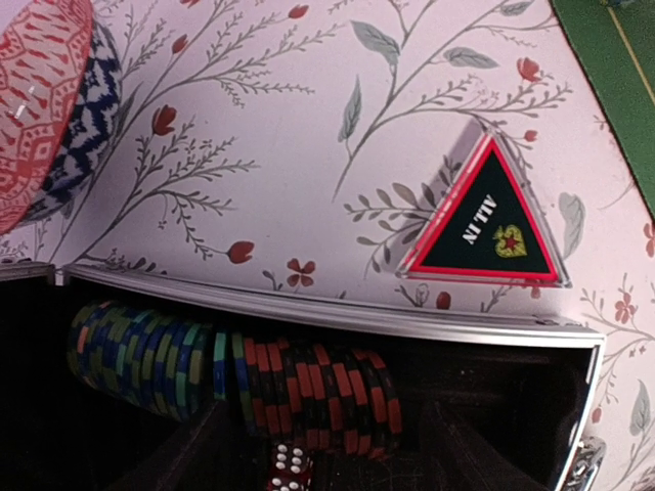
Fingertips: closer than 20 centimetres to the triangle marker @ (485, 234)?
Yep

